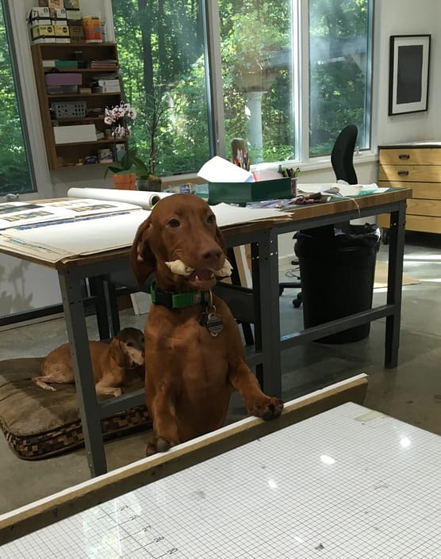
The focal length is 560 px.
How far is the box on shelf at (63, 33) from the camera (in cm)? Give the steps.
Edges: (66, 23), (66, 42)
Actual size ≈ 11.4 cm
Size in the image = 42 - 23 = 19 px
Depth = focal length · actual size / size in the image = 560 · 11.4 / 19 = 336.0 cm
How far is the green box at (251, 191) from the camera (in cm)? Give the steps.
Edges: (208, 194), (295, 189)
Actual size ≈ 34.5 cm
Size in the image = √((295 - 208)² + (194 - 189)²) = 87 px
Depth = focal length · actual size / size in the image = 560 · 34.5 / 87 = 222.1 cm
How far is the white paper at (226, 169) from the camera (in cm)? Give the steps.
Edges: (208, 160), (252, 182)
Actual size ≈ 20.5 cm
Size in the image = √((252 - 208)² + (182 - 160)²) = 49 px
Depth = focal length · actual size / size in the image = 560 · 20.5 / 49 = 234.3 cm
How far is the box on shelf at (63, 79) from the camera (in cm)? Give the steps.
Edges: (45, 79), (82, 79)
Actual size ≈ 22.3 cm
Size in the image = 82 - 45 = 37 px
Depth = focal length · actual size / size in the image = 560 · 22.3 / 37 = 337.5 cm
